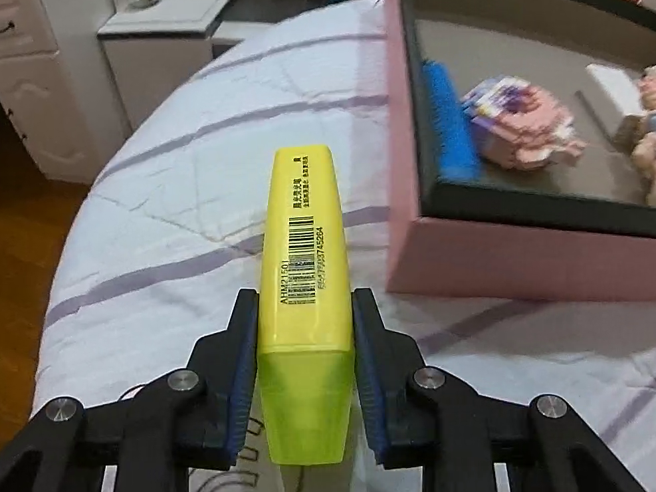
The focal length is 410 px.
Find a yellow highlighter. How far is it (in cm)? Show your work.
Pixel: (304, 294)
Edges: (259, 305), (350, 305)
Span in pixels = 350 - 259 = 91 px
Actual span ≈ 2.5 cm
Distance = focal length · actual span / span in pixels = 410 · 2.5 / 91 = 11.3 cm
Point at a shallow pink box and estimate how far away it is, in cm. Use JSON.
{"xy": [574, 234], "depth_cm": 10.5}
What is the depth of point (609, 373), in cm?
11.5
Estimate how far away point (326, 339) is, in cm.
10.1
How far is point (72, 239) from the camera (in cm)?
16.1
